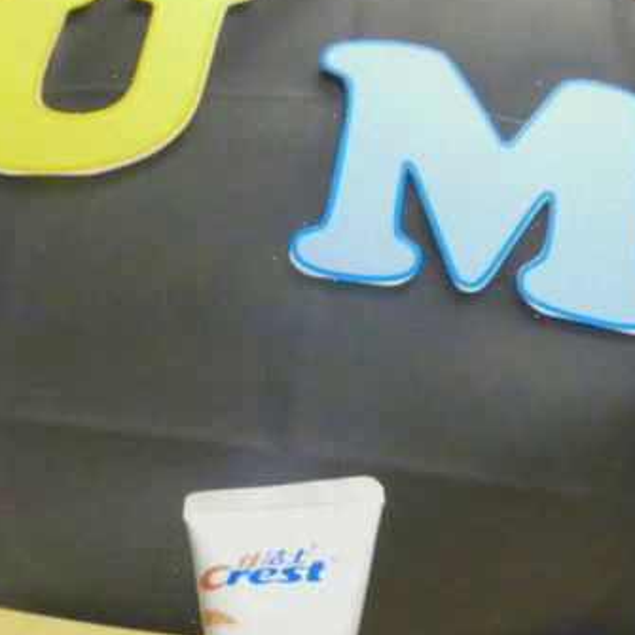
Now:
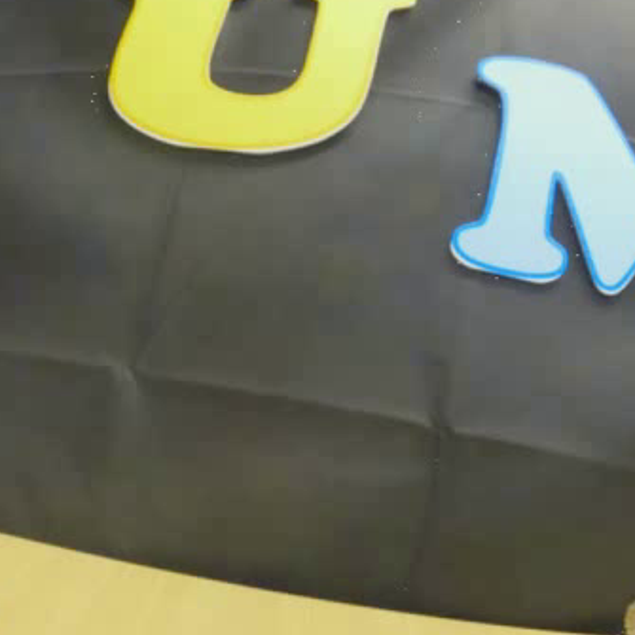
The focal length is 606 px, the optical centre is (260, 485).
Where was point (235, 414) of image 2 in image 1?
[75, 448]
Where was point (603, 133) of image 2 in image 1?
[462, 114]
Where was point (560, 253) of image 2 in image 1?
[412, 250]
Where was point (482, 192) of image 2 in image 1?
[324, 191]
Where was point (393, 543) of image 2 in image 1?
hidden
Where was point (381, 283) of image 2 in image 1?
[215, 301]
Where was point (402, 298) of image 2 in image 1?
[241, 314]
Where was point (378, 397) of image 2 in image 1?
[218, 421]
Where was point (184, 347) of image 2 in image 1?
[20, 384]
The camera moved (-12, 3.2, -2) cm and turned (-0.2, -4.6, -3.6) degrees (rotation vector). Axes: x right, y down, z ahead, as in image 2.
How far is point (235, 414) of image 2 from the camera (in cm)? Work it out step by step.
Match in image 1: (75, 448)
Lens distortion: too large to triangulate
Depth ≈ 67.1 cm
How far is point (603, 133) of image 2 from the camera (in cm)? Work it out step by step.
Match in image 1: (462, 114)
Lens distortion: too large to triangulate
Depth ≈ 53.2 cm
